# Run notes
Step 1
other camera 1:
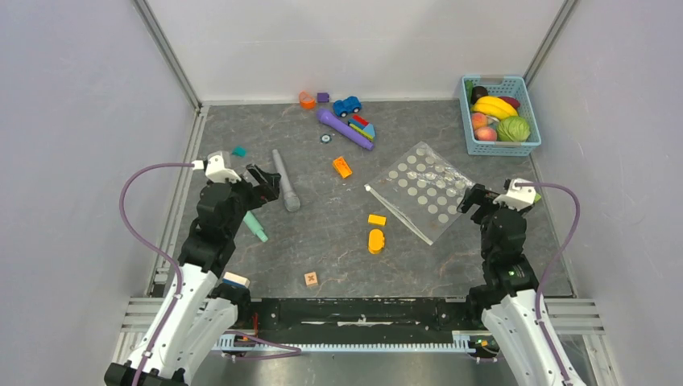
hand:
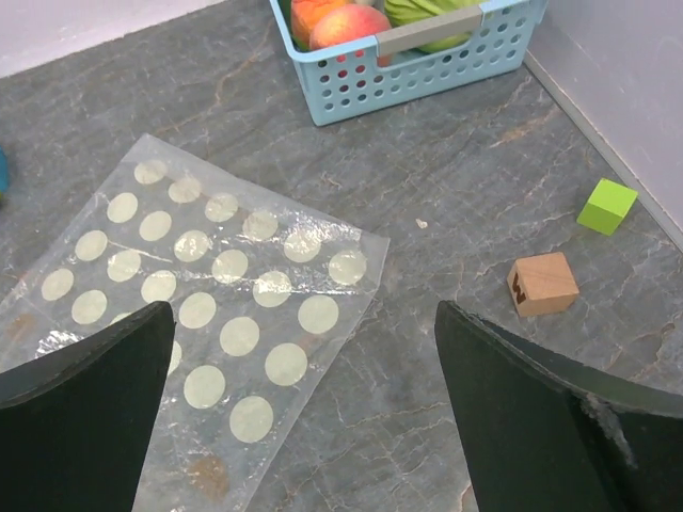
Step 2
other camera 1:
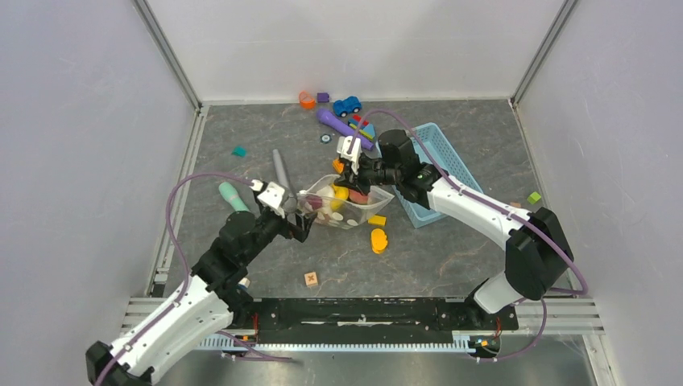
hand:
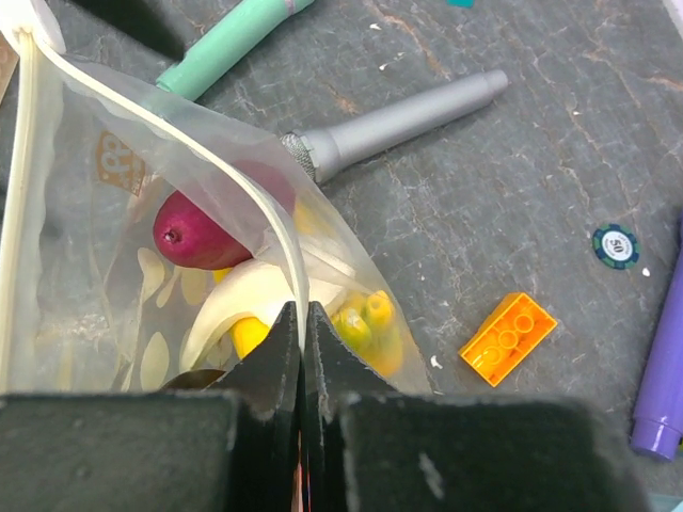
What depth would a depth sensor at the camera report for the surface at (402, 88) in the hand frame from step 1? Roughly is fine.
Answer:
about 399 mm
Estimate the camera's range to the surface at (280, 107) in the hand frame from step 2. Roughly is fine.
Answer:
about 398 mm
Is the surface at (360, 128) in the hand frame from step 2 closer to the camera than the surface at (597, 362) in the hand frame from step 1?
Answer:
no
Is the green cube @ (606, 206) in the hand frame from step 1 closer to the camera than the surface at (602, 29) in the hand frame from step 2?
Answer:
yes
